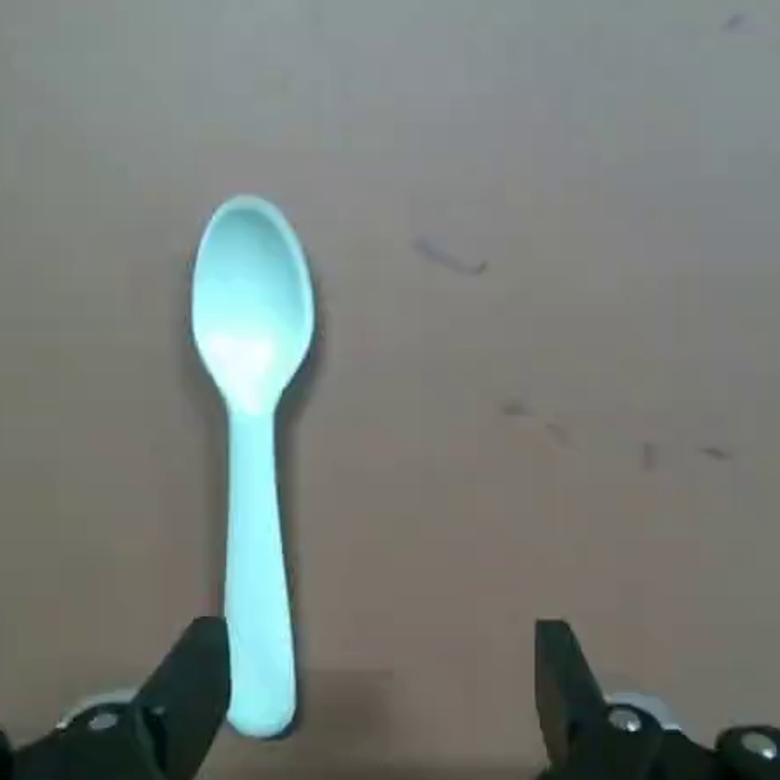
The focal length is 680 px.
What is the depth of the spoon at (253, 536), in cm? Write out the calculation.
Physical span ≈ 15.6 cm
Edges: (253, 197), (253, 735)
Span in the image = 735 - 197 = 538 px
Depth = focal length × physical span / span in the image = 680 × 15.6 / 538 = 19.7 cm
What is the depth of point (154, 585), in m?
0.200
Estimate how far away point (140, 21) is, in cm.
17.8
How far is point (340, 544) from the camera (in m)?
0.197
